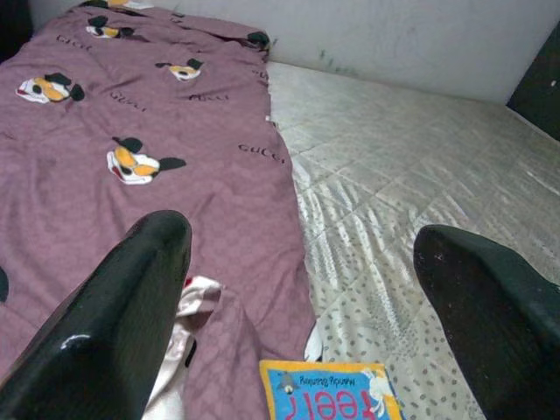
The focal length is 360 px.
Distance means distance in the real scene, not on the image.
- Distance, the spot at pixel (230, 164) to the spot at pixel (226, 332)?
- 39.0 centimeters
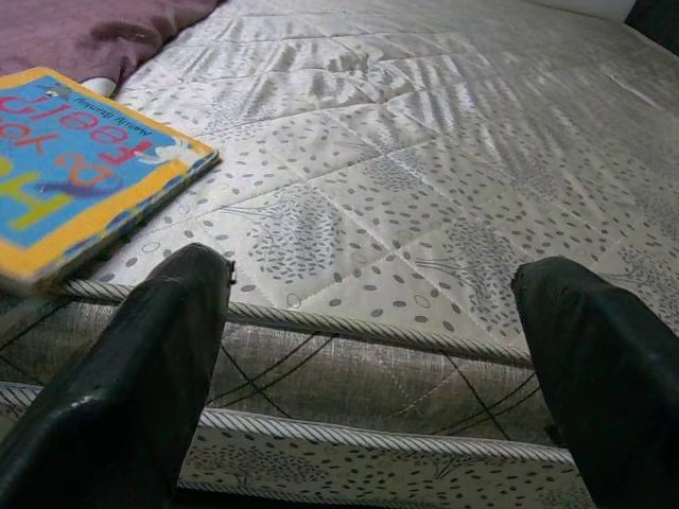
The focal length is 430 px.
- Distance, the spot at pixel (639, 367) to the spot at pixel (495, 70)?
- 75.6 centimeters
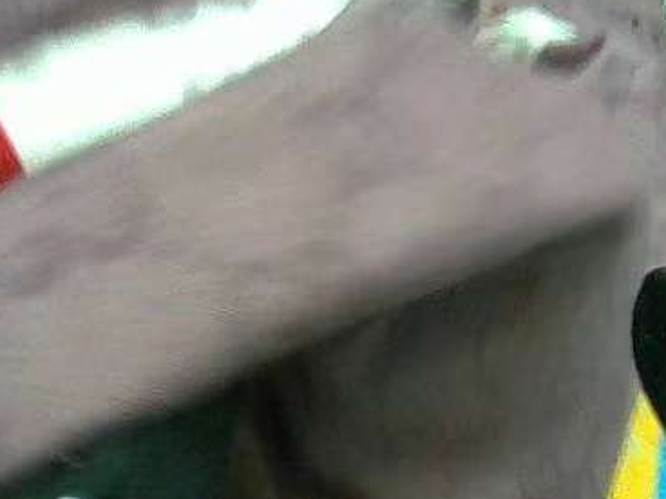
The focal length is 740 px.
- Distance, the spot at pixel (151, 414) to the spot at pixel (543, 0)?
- 49.4 centimeters
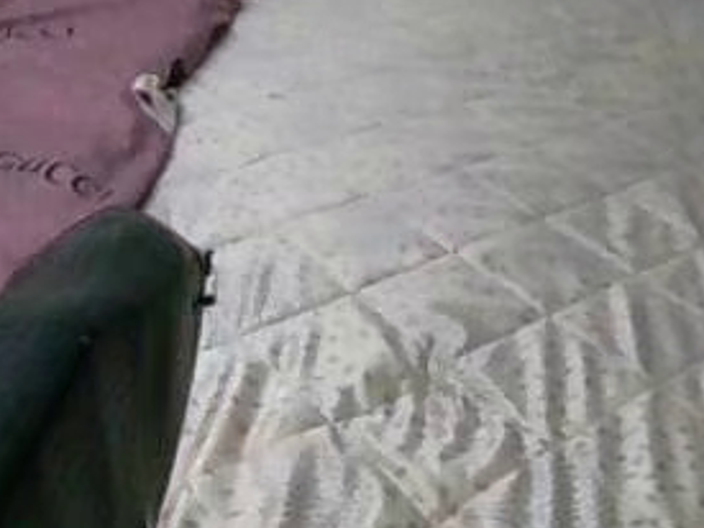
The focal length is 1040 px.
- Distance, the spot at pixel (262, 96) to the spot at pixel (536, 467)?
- 49.0 centimeters
